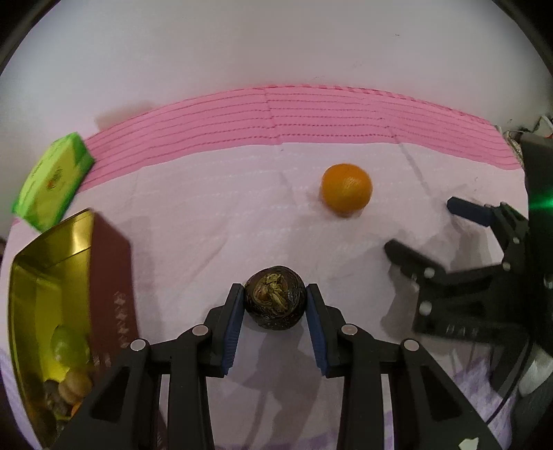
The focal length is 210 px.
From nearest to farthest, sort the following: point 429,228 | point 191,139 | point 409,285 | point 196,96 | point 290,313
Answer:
point 290,313 < point 409,285 < point 429,228 < point 191,139 < point 196,96

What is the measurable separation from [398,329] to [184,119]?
319mm

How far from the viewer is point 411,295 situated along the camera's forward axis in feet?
0.436

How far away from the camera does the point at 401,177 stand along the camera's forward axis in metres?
0.185

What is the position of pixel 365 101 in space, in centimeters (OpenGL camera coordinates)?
(13.9, 20.2, -25.5)

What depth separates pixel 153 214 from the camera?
16.5 cm

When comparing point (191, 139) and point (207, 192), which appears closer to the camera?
point (207, 192)

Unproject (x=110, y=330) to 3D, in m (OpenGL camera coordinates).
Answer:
(-0.096, -0.056, -0.086)

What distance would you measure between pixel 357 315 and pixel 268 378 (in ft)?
0.236

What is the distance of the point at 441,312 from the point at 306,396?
0.094 m

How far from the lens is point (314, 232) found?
15.7 centimetres

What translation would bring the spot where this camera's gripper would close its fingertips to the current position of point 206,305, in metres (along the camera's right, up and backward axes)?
(-0.046, -0.013, -0.002)

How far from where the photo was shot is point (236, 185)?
0.177 meters

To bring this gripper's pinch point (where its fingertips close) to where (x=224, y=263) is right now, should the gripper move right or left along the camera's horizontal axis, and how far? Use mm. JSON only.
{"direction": "left", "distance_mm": 35}

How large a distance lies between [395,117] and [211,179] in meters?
0.275

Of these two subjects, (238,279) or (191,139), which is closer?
(238,279)

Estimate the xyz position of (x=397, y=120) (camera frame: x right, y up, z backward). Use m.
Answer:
(0.181, 0.167, -0.240)

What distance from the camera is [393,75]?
0.250 metres

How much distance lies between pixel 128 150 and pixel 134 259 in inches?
6.47

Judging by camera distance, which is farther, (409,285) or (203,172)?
(203,172)

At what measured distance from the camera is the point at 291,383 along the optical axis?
109 millimetres

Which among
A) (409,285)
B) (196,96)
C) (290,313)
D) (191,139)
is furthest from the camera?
(196,96)

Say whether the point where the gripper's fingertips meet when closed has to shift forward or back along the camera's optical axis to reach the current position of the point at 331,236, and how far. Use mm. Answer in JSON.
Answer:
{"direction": "forward", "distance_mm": 25}

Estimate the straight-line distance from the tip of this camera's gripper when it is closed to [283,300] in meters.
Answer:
0.026

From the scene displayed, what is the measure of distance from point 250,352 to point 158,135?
257 millimetres

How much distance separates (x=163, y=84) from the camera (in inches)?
8.95

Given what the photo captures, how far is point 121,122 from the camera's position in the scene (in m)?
0.248
